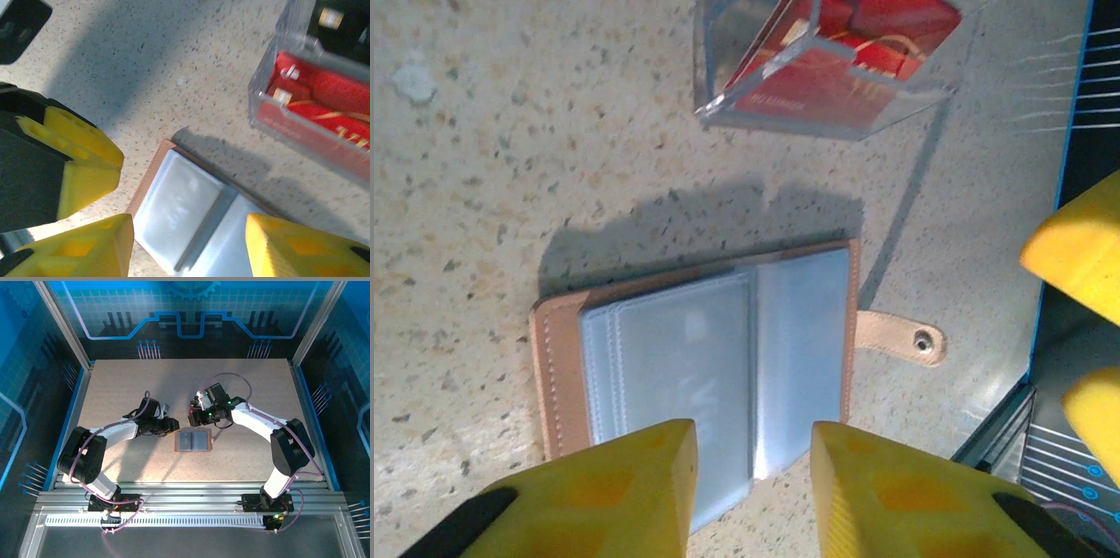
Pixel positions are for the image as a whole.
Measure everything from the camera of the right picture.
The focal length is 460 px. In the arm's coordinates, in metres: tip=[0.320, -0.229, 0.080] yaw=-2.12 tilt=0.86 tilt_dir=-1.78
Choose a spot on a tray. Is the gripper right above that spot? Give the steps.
Tray: at (718, 59)
Where the gripper would land: (606, 367)
Offset right in the image: about 0.047 m
Offset up in the image: about 0.092 m
Image right, in the arm's axes = (cos(yaw), sin(yaw)) = (cos(-2.12), sin(-2.12)) = (-0.522, -0.853)
Image up, in the arm's axes = (-sin(yaw), cos(yaw)) = (0.853, -0.522)
Move = offset right * image right + offset up * image up = 0.047 * (-0.522, -0.853) + 0.092 * (0.853, -0.522) = (0.054, -0.088) m
Goal = tip + move = (0.320, -0.229) + (0.054, -0.088) = (0.374, -0.317) m
Length of the move = sqrt(0.054^2 + (-0.088)^2) = 0.103 m
Lined up (within 0.02 m)? 0.103 >= 0.02, so no
